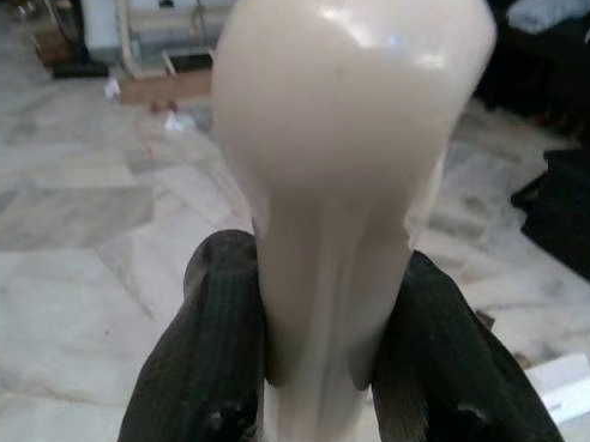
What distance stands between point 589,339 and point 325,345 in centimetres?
116.8

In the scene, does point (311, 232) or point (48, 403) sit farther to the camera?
point (48, 403)

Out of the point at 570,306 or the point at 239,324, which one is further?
the point at 570,306

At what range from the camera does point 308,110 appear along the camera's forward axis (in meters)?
0.06

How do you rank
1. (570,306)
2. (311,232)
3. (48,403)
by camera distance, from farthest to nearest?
(570,306)
(48,403)
(311,232)

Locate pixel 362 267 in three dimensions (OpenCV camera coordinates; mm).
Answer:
(9, 6, 63)

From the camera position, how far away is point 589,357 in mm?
999

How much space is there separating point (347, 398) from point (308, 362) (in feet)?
0.05

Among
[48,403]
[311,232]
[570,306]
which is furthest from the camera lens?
[570,306]

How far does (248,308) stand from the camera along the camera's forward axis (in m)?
0.07

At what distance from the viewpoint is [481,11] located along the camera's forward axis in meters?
0.06

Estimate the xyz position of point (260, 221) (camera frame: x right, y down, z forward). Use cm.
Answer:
(-0.4, 0.0, 6.4)

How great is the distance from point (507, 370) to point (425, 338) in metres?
0.01

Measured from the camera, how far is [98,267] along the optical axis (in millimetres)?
1137

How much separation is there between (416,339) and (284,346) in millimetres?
20

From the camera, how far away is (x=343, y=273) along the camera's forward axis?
0.207 ft

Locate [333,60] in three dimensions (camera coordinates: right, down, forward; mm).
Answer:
(5, -20, 60)

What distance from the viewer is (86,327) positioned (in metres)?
0.99

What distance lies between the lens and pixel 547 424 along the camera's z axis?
6.0 cm

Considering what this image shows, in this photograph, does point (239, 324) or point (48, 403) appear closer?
point (239, 324)

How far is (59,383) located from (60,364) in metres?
0.04

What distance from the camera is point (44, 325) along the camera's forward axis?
986mm
